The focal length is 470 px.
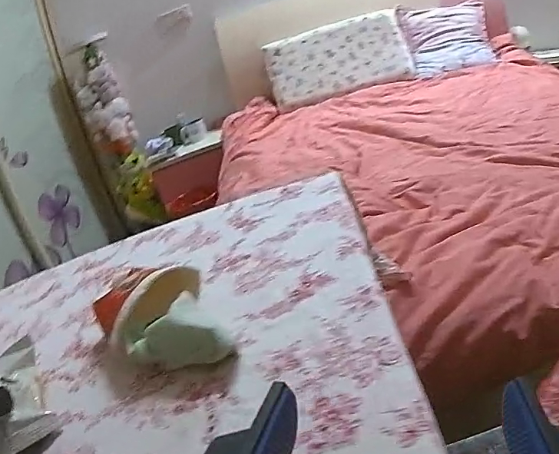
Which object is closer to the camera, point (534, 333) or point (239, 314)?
point (239, 314)

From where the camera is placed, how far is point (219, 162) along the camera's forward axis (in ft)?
7.356

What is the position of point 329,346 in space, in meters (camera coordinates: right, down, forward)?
(0.030, 0.073, 0.282)

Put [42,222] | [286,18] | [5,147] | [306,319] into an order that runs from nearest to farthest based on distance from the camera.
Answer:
[306,319] → [5,147] → [42,222] → [286,18]

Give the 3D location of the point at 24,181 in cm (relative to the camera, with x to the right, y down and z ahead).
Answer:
(-114.5, -22.3, 187.2)

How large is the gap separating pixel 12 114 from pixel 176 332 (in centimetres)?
202.8

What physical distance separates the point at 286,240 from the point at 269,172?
3.464ft

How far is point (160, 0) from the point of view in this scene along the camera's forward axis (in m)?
2.264

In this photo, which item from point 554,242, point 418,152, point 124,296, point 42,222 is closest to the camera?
point 124,296

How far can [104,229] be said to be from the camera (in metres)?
2.550

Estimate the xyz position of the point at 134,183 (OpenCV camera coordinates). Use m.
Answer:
(-0.778, -0.236, 2.434)

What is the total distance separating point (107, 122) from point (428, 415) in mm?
2417

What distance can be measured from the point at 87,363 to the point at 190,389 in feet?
0.400

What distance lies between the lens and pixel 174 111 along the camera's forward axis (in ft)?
8.216

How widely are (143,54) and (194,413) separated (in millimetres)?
2456

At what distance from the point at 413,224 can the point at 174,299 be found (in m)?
0.638

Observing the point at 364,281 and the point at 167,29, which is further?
the point at 167,29

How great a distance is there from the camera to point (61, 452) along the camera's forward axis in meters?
0.272

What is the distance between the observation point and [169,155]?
2.294m

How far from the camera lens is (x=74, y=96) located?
2.395 meters

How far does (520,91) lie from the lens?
1572mm

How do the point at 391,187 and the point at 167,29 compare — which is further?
the point at 167,29

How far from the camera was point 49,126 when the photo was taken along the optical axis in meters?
2.180
